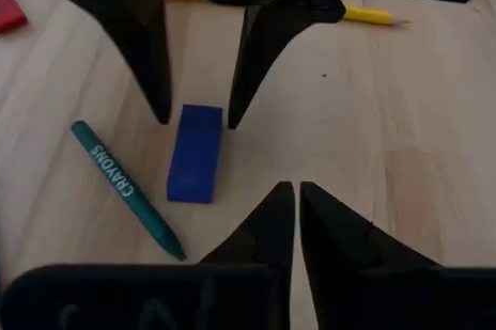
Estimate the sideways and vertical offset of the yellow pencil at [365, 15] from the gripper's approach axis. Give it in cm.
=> Move 5.0 centimetres right and 5.5 centimetres up.
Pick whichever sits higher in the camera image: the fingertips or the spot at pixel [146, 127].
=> In the camera image, the spot at pixel [146, 127] appears higher than the fingertips.
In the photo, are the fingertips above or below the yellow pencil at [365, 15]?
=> The fingertips appear below the yellow pencil at [365, 15] in the photo.
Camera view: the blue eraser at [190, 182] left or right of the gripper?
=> I'd say left.
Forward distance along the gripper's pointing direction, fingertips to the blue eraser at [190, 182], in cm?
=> 4.4 centimetres in the pointing direction.
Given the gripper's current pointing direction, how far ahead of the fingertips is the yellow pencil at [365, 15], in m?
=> 0.139 metres more.
